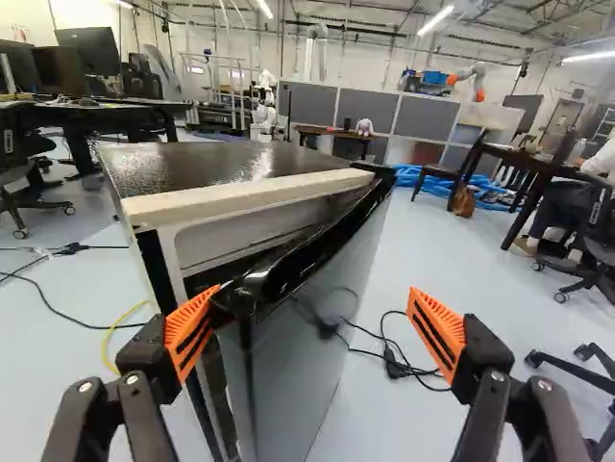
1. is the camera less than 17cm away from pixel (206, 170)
no
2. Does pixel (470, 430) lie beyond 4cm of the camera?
yes
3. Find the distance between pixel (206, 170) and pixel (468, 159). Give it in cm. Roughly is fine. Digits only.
305
